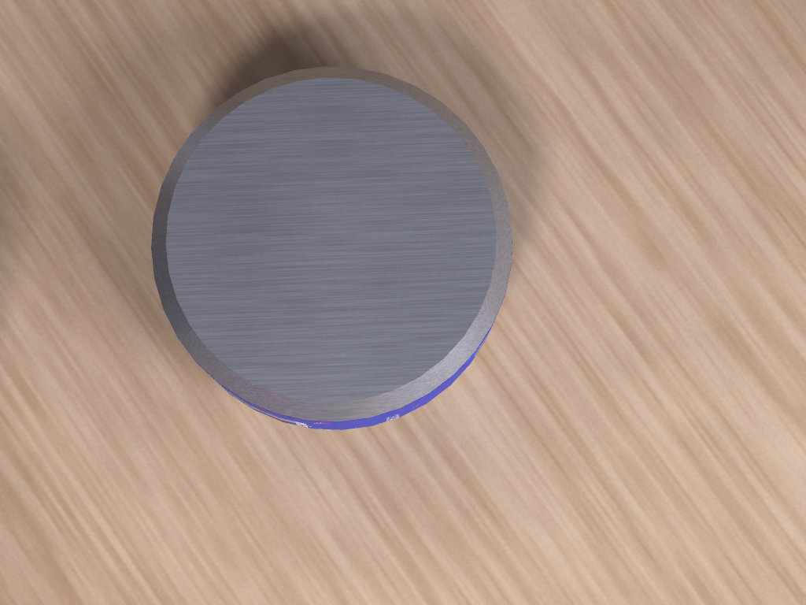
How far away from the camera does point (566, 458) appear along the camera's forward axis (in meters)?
0.391

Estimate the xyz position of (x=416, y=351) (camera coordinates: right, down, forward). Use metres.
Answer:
(0.003, 0.011, 0.359)

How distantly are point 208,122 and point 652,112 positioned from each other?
116 mm

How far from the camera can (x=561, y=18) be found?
1.340 ft

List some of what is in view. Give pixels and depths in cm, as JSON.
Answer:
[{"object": "can", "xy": [332, 246], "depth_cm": 36.3}]

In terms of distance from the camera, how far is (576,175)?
402 millimetres

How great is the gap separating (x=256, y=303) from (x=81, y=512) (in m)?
0.074

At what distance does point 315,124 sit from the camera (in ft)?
1.205

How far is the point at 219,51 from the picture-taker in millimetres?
406

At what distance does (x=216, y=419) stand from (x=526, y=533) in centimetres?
8.3

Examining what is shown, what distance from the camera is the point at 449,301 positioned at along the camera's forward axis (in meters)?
0.361

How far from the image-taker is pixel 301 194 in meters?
0.365

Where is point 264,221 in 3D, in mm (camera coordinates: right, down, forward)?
(-32, -19, 364)

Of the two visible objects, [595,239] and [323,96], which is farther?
[595,239]

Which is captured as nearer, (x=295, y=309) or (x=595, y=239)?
(x=295, y=309)

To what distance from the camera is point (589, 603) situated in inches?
15.17

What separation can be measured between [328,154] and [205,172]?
0.029 meters
